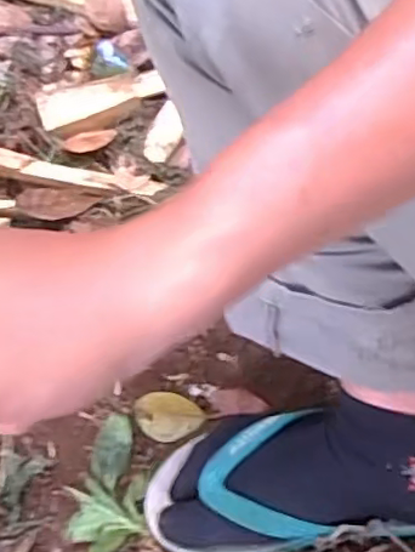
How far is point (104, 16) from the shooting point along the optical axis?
1.08 m

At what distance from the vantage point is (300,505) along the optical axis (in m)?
0.52

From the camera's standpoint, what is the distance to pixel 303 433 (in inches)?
22.01

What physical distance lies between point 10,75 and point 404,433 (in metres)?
0.76

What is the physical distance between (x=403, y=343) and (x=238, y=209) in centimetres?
27.1

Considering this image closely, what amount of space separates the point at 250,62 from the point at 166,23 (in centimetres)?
5.3

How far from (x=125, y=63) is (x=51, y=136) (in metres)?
0.19

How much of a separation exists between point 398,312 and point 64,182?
551 mm

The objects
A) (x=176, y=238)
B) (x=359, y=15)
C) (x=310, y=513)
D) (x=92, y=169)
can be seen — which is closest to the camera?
(x=176, y=238)

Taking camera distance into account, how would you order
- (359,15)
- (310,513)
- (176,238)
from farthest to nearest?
(310,513)
(359,15)
(176,238)

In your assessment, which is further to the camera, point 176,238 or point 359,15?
point 359,15

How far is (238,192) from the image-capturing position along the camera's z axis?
22.1 cm

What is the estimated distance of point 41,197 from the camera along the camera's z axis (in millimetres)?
839

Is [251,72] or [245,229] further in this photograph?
[251,72]

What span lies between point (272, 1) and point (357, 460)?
1.165ft

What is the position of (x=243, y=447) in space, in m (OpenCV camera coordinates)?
(0.027, 0.129, 0.556)

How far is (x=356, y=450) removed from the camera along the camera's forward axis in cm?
54.5

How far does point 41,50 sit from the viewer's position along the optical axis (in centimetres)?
106.2

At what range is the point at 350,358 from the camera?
0.47 metres

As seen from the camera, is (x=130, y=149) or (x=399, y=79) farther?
(x=130, y=149)

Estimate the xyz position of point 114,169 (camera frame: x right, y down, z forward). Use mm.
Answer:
(-123, -141, 911)

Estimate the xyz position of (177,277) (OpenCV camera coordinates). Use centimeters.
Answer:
(-0.9, 0.0, 21.6)

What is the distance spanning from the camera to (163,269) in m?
0.22
